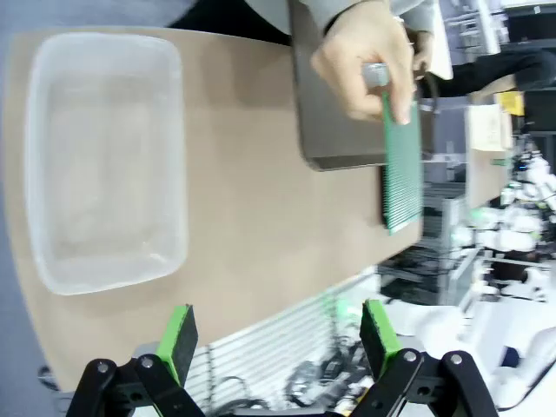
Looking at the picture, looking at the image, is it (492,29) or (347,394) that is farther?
(492,29)

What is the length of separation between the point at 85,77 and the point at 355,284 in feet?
3.366

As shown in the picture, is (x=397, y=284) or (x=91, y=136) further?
(x=397, y=284)

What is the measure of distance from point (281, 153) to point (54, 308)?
51.5 centimetres

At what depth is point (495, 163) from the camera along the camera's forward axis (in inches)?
76.99

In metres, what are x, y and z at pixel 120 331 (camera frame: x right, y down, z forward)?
(-0.265, 0.199, 0.452)

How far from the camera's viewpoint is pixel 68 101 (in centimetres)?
37.1

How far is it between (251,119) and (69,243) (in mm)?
396

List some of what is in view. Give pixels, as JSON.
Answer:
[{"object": "held PCB", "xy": [401, 169]}]

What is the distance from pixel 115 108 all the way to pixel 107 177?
109 mm

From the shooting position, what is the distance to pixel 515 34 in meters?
2.984

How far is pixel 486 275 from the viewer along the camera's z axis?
7.864ft

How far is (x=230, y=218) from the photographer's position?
580 mm

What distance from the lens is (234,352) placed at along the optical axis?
779 millimetres

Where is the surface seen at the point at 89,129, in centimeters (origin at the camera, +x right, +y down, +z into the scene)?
(-28.4, -12.4, 39.9)

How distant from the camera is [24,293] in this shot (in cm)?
34.6

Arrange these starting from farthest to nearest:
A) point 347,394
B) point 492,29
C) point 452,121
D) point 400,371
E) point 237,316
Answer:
point 452,121, point 492,29, point 347,394, point 237,316, point 400,371

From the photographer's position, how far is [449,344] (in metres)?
0.760
